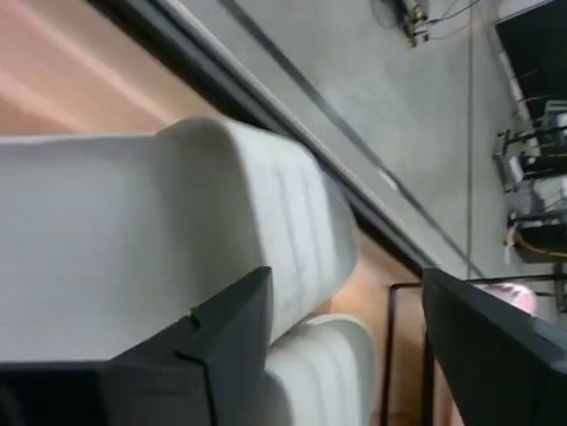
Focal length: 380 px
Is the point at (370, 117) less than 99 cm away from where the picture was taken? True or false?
false

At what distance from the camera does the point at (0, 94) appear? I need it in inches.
6.4 in

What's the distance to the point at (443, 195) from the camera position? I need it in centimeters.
266.2 cm

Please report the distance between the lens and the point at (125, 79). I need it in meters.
0.200 m

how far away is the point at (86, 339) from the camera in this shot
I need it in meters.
0.137 m

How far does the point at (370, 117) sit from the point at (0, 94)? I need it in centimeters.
202.7 cm

